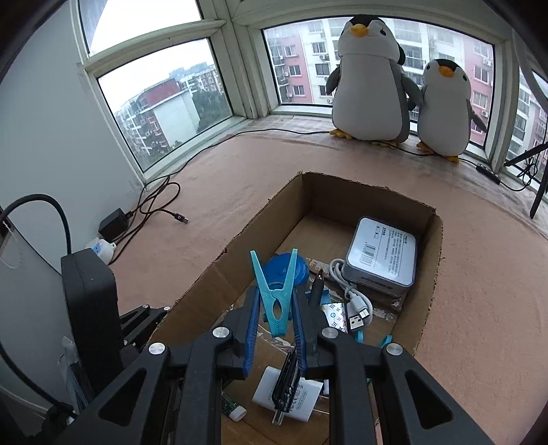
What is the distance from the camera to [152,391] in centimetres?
4.3

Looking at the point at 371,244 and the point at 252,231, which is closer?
the point at 371,244

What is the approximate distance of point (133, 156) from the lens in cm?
39.9

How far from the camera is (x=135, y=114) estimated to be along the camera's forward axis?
38.4cm

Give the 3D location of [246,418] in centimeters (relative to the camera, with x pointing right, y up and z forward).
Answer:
(-2.5, -15.8, 13.3)

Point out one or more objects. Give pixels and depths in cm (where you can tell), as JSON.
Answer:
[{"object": "clothespin", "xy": [276, 298]}, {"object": "penguins", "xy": [370, 82], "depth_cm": 29.2}, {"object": "open box", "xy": [425, 274], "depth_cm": 14.7}, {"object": "tape measure", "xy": [301, 272], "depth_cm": 20.0}]

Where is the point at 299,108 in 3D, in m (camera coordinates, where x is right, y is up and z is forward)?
(0.077, 0.400, 0.567)

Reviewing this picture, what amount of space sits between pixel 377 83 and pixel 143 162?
58.2cm

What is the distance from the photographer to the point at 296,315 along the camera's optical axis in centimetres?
9.2

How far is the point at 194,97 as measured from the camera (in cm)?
49.0

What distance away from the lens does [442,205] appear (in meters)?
0.243

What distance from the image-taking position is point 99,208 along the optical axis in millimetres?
347

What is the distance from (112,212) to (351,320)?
50.4 centimetres

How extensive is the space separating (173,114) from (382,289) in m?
0.625

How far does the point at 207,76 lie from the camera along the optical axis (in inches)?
18.98

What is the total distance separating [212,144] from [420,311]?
590mm

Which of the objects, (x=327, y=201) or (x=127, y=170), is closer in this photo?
(x=327, y=201)

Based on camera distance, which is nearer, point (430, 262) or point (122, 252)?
point (430, 262)
